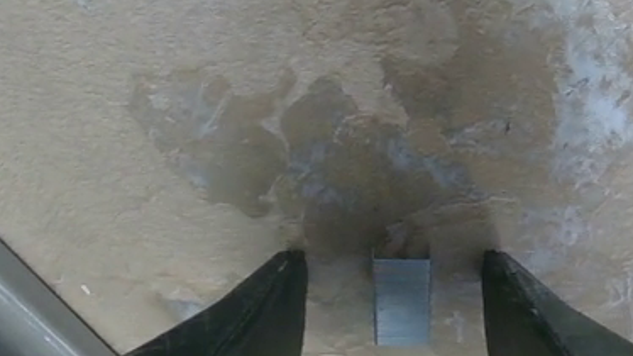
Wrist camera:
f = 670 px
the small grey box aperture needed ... 1.3 cm
